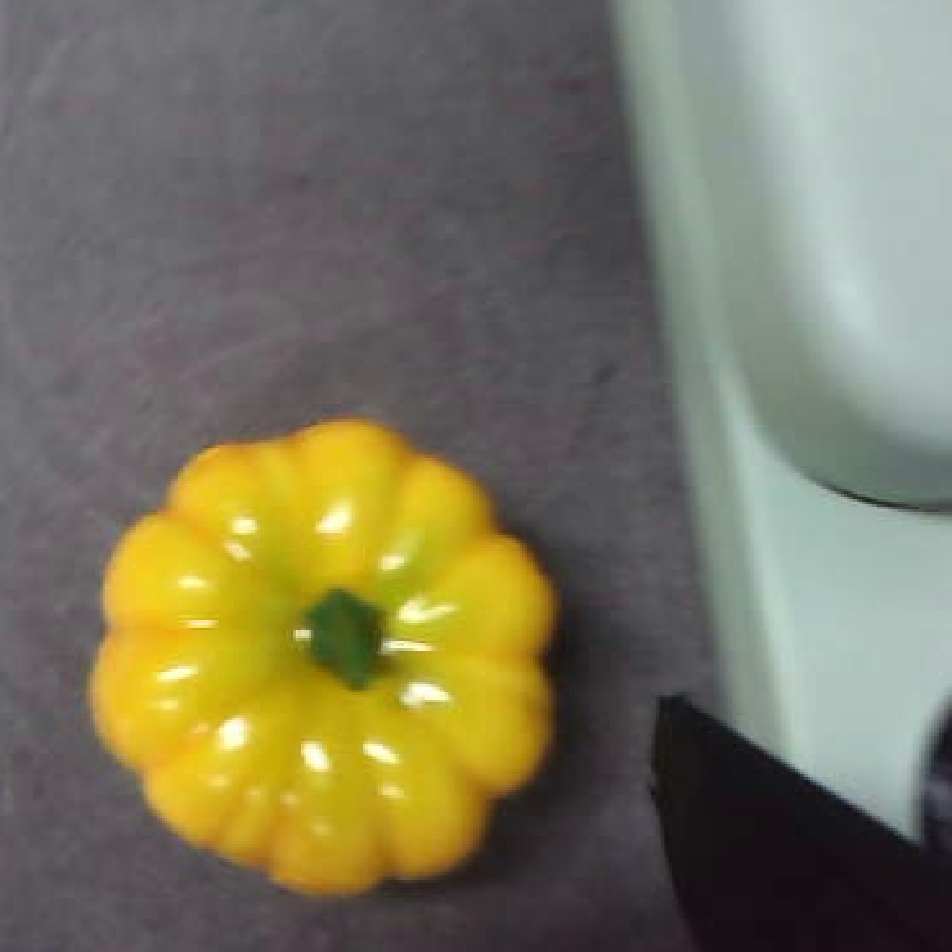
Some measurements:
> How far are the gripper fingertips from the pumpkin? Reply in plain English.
I'd put it at 5.6 centimeters.
